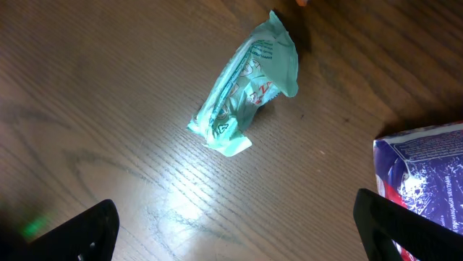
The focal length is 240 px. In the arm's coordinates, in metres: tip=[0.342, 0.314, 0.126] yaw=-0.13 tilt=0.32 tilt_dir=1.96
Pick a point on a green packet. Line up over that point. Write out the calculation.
Green packet: pixel (246, 95)
Going straight down, the gripper lands at: (253, 145)
Offset right in the picture ≈ -0.004 m
Offset up in the picture ≈ 0.047 m
Picture right, in the arm's axes = (cos(yaw), sin(yaw)) = (cos(-0.13), sin(-0.13)) = (0.992, -0.130)
Picture up, in the arm's axes = (-sin(yaw), cos(yaw)) = (0.130, 0.992)
Move = offset right * picture right + offset up * picture up = -0.004 * (0.992, -0.130) + 0.047 * (0.130, 0.992) = (0.002, 0.047) m
Goal = tip + move = (0.342, 0.314) + (0.002, 0.047) = (0.344, 0.361) m
Length of the move = sqrt(0.002^2 + 0.047^2) = 0.047 m
Lined up before the move (within 0.02 m)? 0.047 >= 0.02, so no
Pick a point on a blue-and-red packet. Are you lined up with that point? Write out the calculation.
Blue-and-red packet: pixel (419, 174)
Going straight down, the gripper lands at: (253, 145)
Offset right in the picture ≈ 0.115 m
Offset up in the picture ≈ -0.004 m
Picture right, in the arm's axes = (cos(yaw), sin(yaw)) = (cos(-0.13), sin(-0.13)) = (0.992, -0.130)
Picture up, in the arm's axes = (-sin(yaw), cos(yaw)) = (0.130, 0.992)
Move = offset right * picture right + offset up * picture up = 0.115 * (0.992, -0.130) + (-0.004) * (0.130, 0.992) = (0.114, -0.019) m
Goal = tip + move = (0.342, 0.314) + (0.114, -0.019) = (0.456, 0.295) m
Length of the move = sqrt(0.114^2 + (-0.019)^2) = 0.116 m
Lined up (within 0.02 m)? 0.116 >= 0.02, so no
